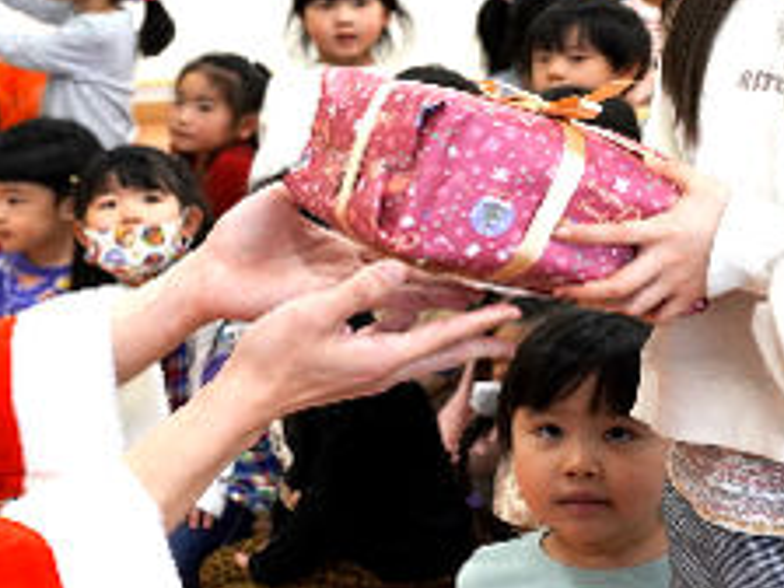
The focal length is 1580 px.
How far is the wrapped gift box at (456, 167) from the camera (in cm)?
111.7
